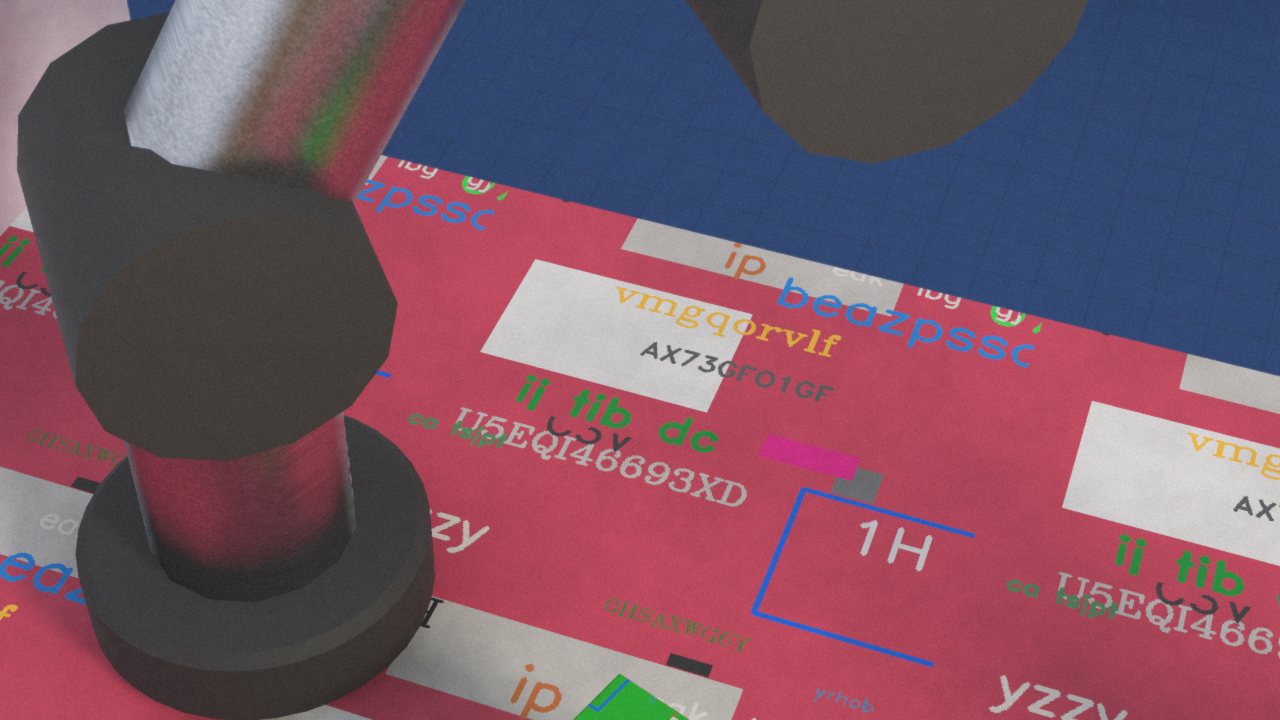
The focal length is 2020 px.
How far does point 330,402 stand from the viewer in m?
0.593

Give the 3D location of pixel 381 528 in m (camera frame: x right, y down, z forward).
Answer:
(-0.088, 0.057, 0.686)

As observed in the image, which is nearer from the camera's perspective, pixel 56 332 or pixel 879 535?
pixel 879 535

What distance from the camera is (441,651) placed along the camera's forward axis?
0.693m

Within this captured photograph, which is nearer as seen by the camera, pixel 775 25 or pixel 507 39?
pixel 775 25

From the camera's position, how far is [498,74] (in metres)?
1.948

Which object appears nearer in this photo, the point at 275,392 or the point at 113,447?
the point at 275,392

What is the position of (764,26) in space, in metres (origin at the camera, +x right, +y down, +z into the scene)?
(0.028, -0.075, 0.454)

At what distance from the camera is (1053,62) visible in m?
1.975

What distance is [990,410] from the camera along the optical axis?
0.779 metres

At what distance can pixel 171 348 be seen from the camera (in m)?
0.556

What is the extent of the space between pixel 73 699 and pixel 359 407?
0.523ft

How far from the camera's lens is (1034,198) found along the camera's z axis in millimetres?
1828

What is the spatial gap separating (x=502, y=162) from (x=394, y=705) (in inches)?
47.79

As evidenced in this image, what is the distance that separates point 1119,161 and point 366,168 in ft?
4.607

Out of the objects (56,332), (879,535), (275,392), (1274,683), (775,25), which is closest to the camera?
(775,25)

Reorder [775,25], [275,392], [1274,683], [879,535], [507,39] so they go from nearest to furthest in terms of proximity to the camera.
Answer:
[775,25]
[275,392]
[1274,683]
[879,535]
[507,39]

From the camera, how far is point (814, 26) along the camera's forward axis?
0.460m

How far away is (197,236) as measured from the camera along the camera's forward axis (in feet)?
1.750

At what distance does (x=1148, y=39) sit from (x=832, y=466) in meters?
1.368

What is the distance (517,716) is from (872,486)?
0.164 metres

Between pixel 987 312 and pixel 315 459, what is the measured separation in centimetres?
30.7

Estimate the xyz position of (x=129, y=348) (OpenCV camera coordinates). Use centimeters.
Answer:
(-13.9, -0.3, 55.1)
